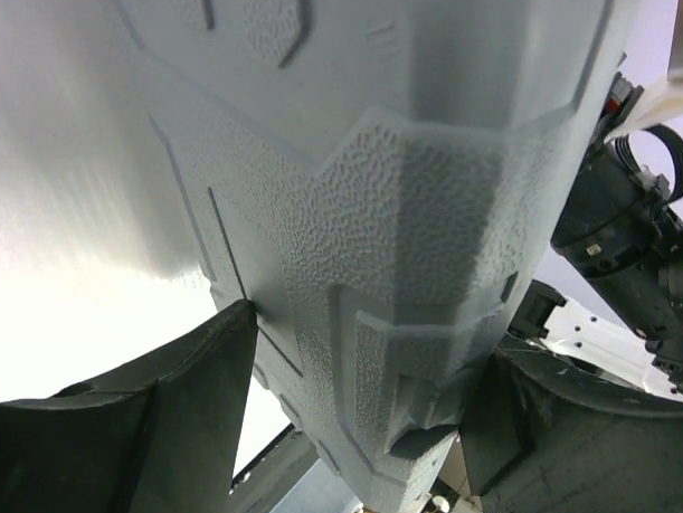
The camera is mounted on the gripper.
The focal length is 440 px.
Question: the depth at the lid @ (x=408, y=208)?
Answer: I'd say 6.3 cm.

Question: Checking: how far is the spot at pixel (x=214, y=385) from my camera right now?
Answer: Close to 10.3 cm.

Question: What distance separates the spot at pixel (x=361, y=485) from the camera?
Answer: 14.2 cm from the camera.

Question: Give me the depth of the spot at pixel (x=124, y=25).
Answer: 11.4 cm.

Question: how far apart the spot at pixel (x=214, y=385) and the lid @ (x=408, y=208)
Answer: About 6.8 cm.

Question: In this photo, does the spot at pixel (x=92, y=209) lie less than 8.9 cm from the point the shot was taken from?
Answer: No

